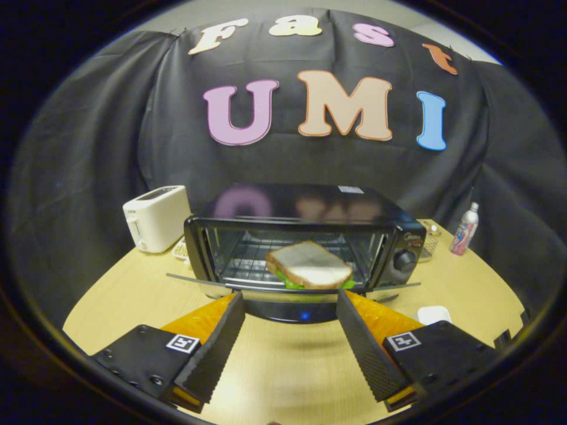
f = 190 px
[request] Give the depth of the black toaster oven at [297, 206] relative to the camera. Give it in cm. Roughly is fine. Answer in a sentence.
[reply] It's 28 cm away.
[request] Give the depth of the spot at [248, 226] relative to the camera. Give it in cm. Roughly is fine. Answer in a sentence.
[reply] It's 23 cm away.
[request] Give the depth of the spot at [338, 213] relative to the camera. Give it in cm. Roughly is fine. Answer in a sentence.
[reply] It's 26 cm away.
